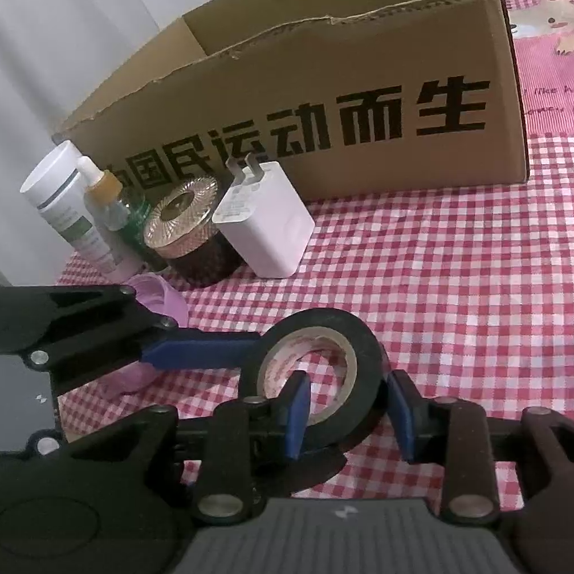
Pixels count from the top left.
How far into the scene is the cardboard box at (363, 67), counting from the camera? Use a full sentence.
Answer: The estimated depth of the cardboard box at (363, 67) from the camera is 169 mm.
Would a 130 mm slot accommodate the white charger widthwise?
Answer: yes
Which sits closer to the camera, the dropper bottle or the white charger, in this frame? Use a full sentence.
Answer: Of the dropper bottle and the white charger, the lower depth value goes to the white charger.
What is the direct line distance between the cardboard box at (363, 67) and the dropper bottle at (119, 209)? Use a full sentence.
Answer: The distance from the cardboard box at (363, 67) to the dropper bottle at (119, 209) is 170 mm.
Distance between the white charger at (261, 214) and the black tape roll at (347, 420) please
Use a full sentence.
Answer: The distance of the white charger at (261, 214) from the black tape roll at (347, 420) is about 109 mm.
